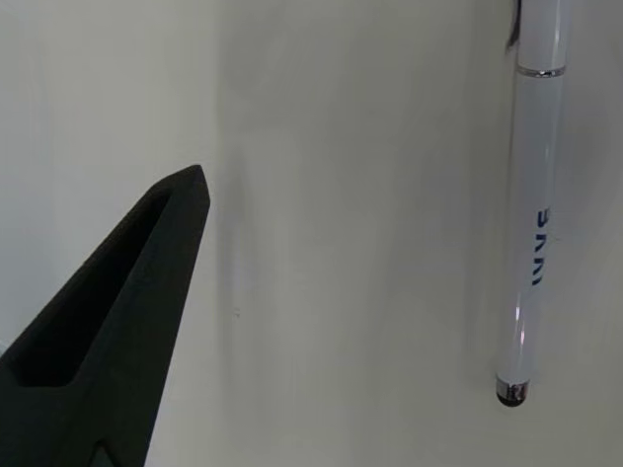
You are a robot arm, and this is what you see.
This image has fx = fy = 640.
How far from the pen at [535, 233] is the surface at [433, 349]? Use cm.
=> about 4.5 centimeters
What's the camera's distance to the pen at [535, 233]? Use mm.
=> about 138 millimeters
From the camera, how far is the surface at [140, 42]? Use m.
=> about 0.136 meters
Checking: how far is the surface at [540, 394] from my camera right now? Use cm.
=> about 16.7 centimeters
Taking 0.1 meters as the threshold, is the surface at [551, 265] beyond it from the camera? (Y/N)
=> Y
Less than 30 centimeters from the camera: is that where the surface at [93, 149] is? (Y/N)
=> Y
